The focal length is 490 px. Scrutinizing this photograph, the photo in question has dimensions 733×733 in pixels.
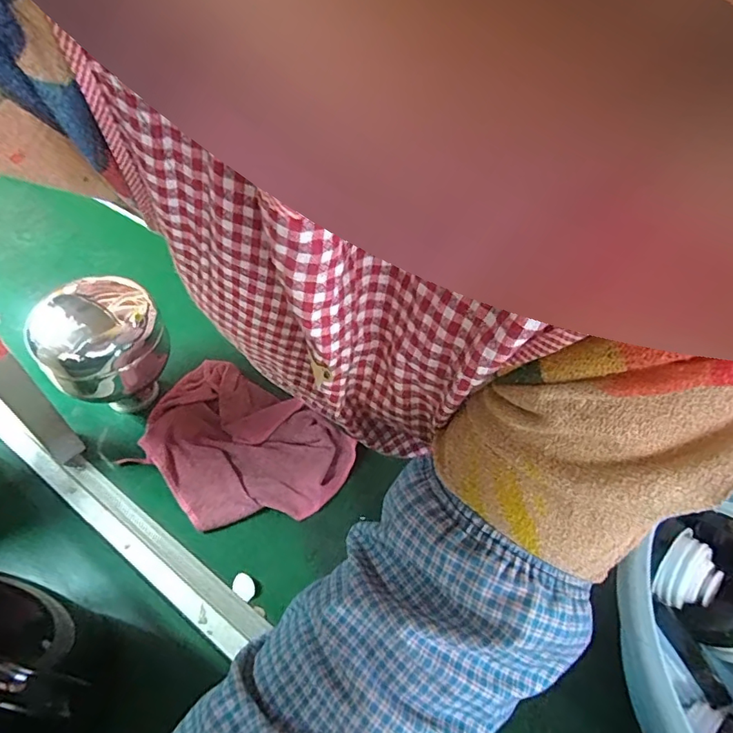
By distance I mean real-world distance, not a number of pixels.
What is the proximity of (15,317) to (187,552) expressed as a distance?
0.480m

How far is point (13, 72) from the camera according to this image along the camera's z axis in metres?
0.197

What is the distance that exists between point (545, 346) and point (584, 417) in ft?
0.110

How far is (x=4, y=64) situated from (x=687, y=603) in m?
0.561

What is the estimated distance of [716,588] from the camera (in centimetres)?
41.2

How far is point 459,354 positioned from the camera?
227mm

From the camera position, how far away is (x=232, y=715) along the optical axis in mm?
237

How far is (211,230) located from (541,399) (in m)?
0.184

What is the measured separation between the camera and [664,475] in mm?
195

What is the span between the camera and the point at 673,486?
0.634 ft

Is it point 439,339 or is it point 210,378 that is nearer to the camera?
point 439,339

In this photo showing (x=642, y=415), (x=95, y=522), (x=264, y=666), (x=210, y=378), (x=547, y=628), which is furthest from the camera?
(x=210, y=378)

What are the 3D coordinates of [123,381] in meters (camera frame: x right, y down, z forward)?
(-0.259, 0.016, 0.526)

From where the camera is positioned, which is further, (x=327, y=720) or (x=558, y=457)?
(x=327, y=720)

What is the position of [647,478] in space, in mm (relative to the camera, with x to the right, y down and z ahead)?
(111, 44, 195)

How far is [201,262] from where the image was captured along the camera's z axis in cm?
28.8

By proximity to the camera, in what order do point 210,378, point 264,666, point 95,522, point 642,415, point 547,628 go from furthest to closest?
point 210,378, point 95,522, point 264,666, point 547,628, point 642,415

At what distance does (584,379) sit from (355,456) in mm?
379

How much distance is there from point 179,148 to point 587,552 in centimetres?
26.2

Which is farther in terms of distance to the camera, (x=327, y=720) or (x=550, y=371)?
(x=327, y=720)

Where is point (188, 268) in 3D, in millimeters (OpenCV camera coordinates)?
(-110, -60, 304)

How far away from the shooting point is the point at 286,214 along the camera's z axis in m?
0.184

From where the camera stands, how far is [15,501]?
1.743ft
